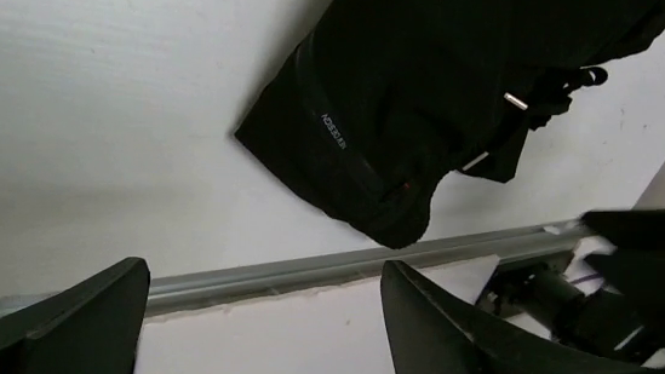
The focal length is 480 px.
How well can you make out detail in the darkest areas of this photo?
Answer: Detail is hard to make out there, because the darkest areas look almost solid black.
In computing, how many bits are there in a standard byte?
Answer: A standard byte has eight bits.
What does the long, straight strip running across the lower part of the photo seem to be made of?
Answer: It seems to be made of metal.
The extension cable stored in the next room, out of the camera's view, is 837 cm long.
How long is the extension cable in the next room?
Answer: The extension cable is 837 cm long.
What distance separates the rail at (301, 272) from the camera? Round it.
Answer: 36 centimeters
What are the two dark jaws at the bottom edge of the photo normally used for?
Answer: They are normally used for gripping and picking up objects.
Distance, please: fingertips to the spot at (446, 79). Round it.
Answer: 16 centimeters
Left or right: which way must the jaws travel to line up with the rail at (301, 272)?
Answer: right
